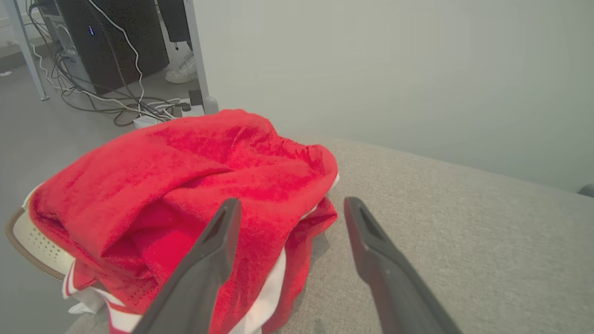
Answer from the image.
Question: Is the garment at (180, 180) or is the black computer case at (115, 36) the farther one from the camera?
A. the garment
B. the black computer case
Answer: B

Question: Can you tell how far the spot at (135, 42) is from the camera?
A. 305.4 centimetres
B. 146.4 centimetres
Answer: B

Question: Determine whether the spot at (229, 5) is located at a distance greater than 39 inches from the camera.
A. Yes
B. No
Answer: B

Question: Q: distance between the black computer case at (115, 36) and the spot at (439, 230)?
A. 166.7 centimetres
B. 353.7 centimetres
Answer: A

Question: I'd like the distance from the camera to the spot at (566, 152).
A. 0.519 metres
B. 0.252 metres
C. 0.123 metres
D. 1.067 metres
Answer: A

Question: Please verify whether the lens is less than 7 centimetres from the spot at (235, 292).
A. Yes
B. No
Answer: B

